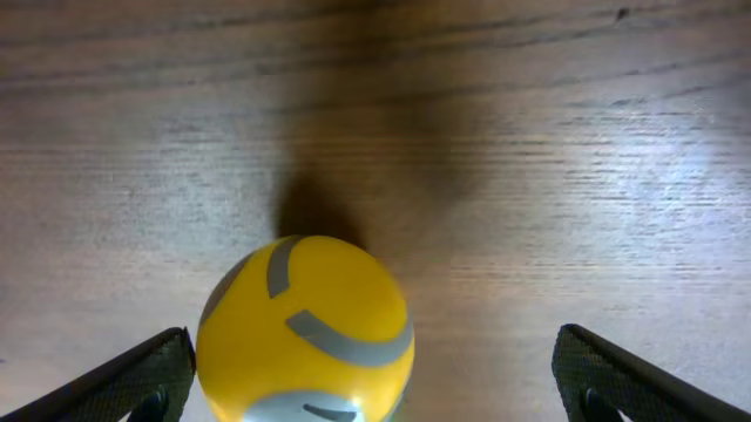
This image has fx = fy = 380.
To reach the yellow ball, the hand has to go left.
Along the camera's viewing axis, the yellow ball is 8 centimeters out.
